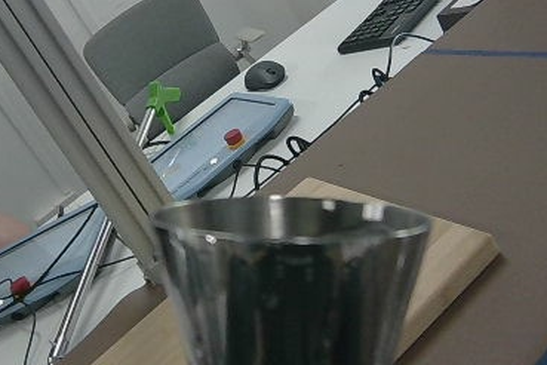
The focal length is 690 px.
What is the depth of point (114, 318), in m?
0.68
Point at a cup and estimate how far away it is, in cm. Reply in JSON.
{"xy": [291, 288], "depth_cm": 16.6}
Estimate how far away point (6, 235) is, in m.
1.36
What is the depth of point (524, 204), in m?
0.52
